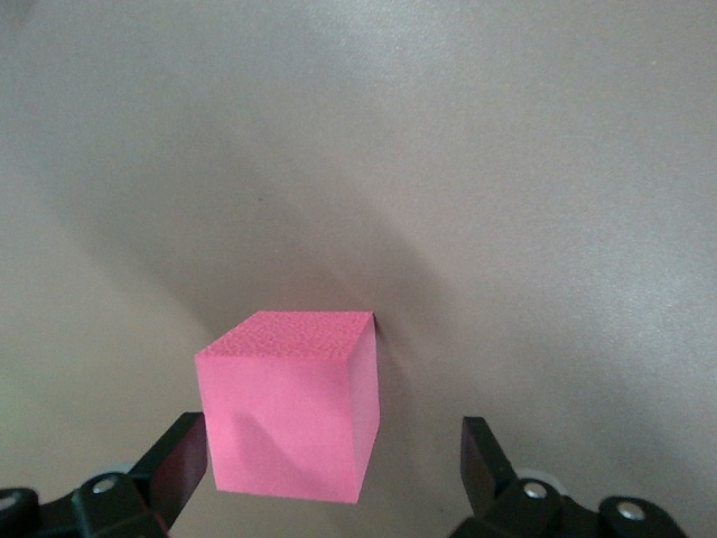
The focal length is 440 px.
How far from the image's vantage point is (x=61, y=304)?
0.245 metres

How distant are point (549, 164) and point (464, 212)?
0.040m

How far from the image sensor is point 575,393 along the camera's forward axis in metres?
0.199

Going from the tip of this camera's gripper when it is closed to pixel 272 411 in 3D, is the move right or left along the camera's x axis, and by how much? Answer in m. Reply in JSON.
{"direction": "left", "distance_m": 0.023}

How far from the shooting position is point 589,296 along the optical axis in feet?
0.619

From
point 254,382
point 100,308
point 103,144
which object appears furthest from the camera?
point 100,308

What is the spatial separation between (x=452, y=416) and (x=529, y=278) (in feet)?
0.253

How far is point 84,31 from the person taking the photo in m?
0.208

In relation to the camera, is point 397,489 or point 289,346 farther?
point 397,489

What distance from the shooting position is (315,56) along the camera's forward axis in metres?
0.190

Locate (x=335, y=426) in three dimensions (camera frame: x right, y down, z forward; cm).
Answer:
(-1.0, 5.6, 16.0)

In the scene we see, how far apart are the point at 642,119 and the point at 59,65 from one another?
26.9 centimetres

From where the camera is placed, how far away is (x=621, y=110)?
0.563 ft

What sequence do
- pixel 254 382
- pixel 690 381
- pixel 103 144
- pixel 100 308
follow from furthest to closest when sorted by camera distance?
pixel 100 308 > pixel 103 144 > pixel 690 381 > pixel 254 382

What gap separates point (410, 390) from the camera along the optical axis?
214 mm

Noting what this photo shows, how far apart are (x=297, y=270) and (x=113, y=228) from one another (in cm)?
10.3

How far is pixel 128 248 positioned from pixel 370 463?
0.562 feet

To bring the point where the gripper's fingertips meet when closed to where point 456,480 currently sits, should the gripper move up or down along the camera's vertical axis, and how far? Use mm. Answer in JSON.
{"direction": "down", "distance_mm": 43}

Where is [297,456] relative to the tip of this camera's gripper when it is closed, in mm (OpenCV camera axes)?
(-14, 8, 1)

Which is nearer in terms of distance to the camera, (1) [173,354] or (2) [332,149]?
(2) [332,149]

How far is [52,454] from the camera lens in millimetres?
271

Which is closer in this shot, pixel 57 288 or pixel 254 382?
pixel 254 382

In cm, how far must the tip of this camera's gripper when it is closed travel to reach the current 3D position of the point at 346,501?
2.5

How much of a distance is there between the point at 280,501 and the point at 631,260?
0.716 ft

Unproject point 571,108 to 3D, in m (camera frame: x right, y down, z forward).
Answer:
(0.085, -0.067, 0.175)

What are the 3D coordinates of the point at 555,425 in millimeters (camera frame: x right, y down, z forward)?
(91, 72, 204)

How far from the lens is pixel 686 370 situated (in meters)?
0.187
